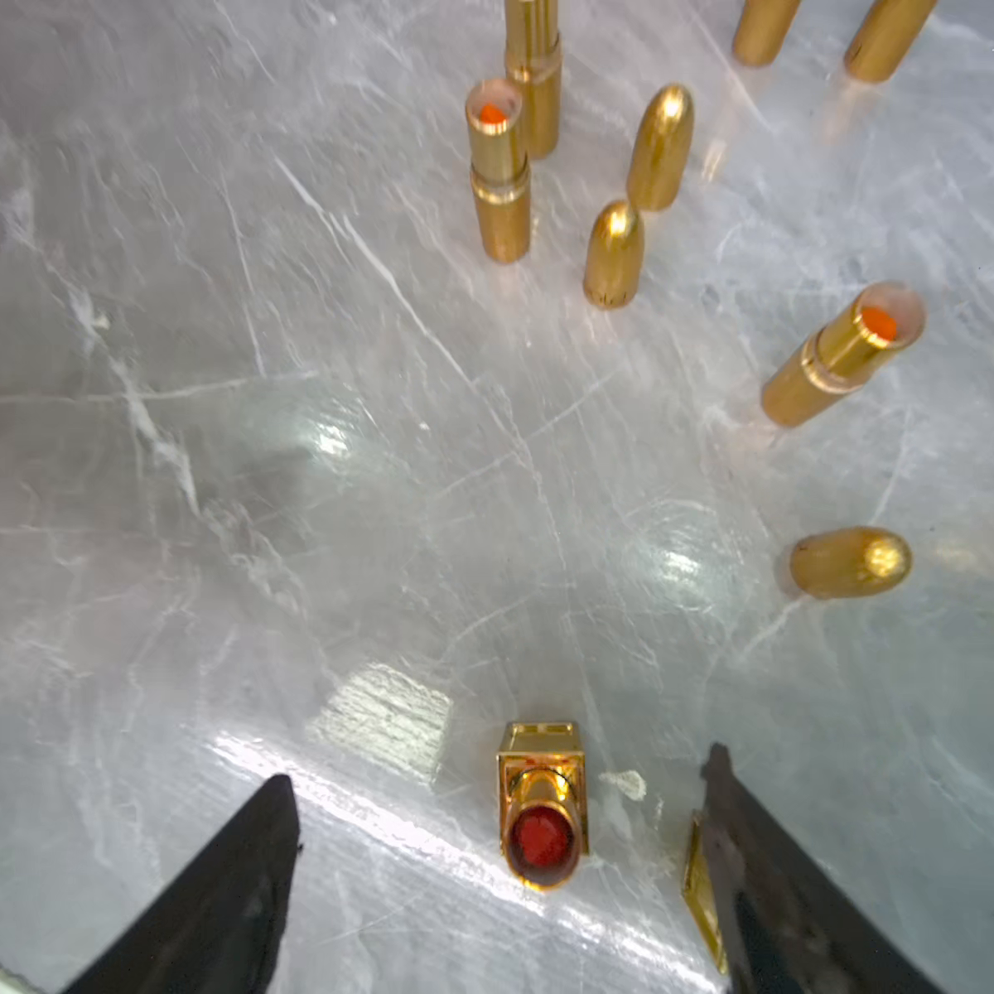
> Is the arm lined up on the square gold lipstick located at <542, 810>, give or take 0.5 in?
no
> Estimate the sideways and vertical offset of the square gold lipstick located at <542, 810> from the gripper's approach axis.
right by 0.3 in, then down by 0.8 in
